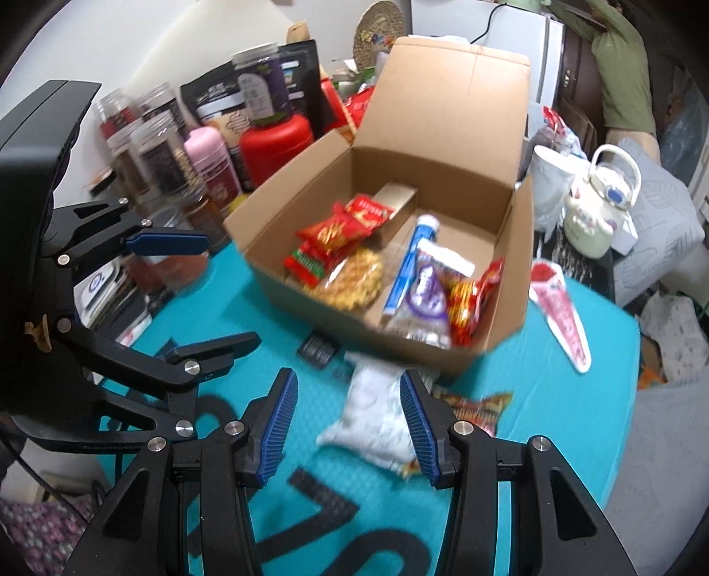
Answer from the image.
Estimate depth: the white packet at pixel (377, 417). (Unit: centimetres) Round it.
20cm
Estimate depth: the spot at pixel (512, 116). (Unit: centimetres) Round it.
25cm
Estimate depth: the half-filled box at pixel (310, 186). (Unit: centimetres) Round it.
31cm
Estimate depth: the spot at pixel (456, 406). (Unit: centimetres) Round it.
20cm
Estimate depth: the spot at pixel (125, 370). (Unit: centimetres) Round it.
8cm
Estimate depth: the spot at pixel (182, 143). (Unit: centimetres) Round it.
25cm
